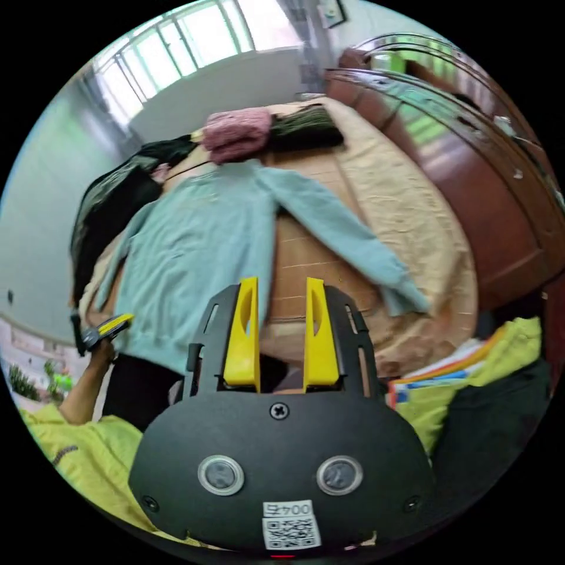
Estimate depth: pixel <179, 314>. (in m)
Approx. 0.351 metres
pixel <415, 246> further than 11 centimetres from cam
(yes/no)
Yes
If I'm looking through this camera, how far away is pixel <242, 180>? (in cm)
Approx. 49.8 centimetres
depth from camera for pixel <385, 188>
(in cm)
Approx. 33.5 centimetres
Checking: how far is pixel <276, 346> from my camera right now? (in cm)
Approx. 32.3 centimetres
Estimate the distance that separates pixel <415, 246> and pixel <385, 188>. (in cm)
Approx. 18.6 centimetres
